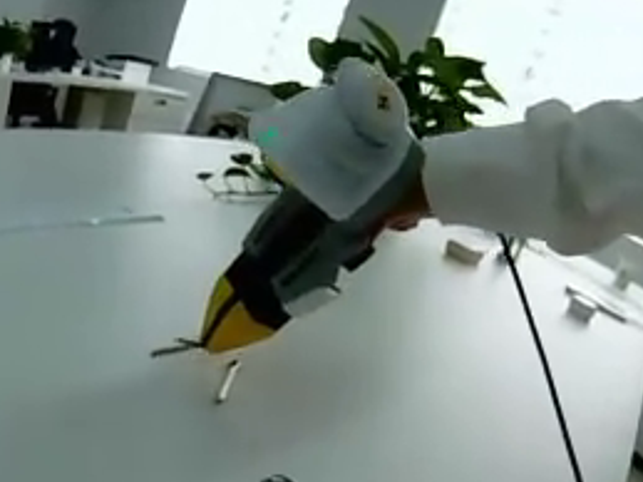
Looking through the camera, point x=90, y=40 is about 16.4 feet away.
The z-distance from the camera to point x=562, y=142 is 0.9 feet.
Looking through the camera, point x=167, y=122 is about 10.6 feet away.
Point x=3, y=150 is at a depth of 2.5 feet.
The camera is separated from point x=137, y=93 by 9.9 feet.
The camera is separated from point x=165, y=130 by 10.7 feet.
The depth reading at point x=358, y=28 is 9.6 feet.
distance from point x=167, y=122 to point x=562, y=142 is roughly 10.6 feet
